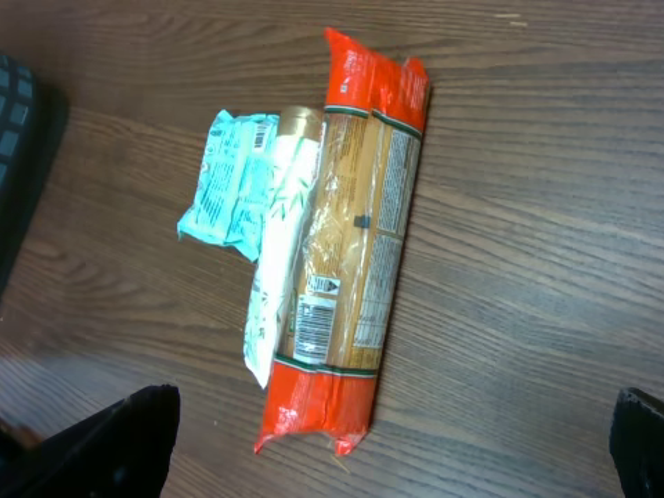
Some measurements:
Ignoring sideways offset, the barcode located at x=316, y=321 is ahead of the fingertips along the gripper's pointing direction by 0.18 m.
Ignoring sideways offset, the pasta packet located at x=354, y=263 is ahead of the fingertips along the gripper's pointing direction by 0.21 m.
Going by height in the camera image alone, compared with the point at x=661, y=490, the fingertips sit higher.
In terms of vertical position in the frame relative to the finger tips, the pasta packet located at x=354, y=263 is further up.
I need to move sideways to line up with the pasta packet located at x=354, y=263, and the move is 0.03 m to the left.
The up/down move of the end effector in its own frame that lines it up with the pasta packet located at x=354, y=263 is 0.07 m down.
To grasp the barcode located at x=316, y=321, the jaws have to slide left.
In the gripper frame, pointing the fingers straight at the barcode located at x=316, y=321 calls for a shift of 0.05 m to the left and 0.10 m down.
